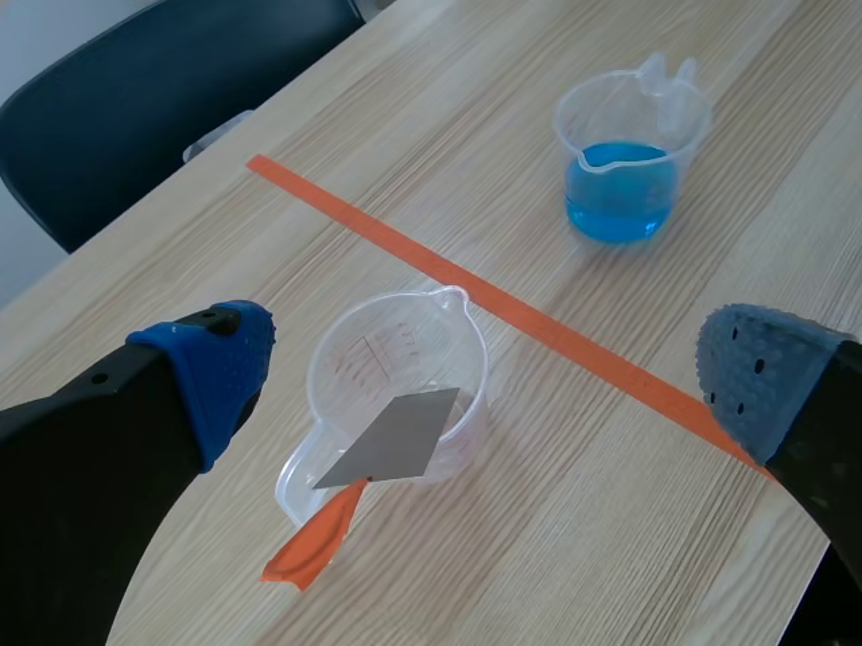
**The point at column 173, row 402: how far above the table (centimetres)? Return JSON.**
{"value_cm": 24.1}

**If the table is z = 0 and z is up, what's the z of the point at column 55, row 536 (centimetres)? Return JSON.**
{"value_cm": 25.3}

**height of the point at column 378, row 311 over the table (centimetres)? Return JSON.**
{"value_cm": 8.0}

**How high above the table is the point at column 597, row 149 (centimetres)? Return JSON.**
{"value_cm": 3.2}

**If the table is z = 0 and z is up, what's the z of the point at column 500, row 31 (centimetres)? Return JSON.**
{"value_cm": 0.0}

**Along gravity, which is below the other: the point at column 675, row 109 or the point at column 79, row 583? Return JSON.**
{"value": "point at column 675, row 109"}

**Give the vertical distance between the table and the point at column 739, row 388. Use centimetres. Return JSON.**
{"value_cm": 21.5}

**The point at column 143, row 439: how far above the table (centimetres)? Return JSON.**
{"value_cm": 24.5}

